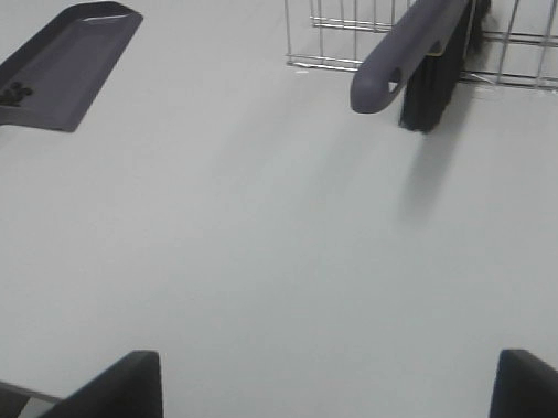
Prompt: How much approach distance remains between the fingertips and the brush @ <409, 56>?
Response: Something like 28.5 cm.

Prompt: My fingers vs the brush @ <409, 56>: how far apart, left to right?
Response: Best guess: 6.1 cm to the right.

